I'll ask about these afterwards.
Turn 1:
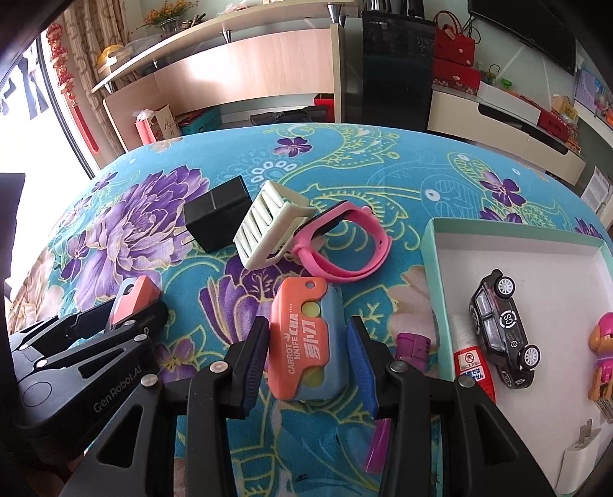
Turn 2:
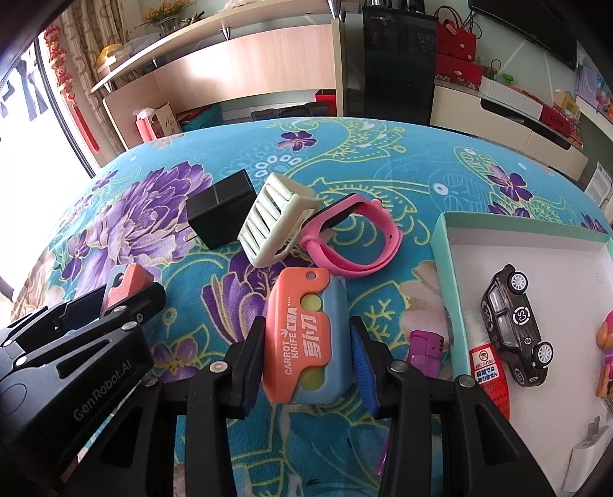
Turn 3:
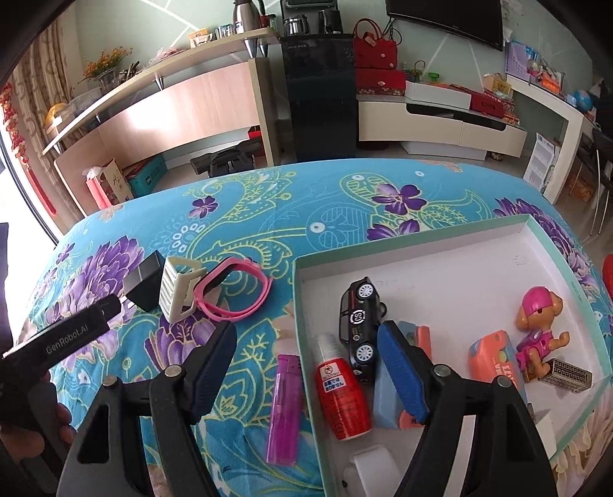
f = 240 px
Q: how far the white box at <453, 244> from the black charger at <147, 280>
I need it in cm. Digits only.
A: 28.9
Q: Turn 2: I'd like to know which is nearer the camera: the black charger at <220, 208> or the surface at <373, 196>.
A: black charger at <220, 208>
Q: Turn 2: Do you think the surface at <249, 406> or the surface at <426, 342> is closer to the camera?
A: surface at <249, 406>
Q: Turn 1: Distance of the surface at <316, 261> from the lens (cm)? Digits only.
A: 13.1
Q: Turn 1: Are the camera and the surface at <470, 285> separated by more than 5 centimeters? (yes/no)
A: Yes.
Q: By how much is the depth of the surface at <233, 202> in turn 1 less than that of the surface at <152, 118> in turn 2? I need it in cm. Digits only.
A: 72.7
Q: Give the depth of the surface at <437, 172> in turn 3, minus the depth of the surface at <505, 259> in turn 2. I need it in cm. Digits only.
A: 15.3
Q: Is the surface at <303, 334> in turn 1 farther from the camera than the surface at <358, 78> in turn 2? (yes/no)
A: No.
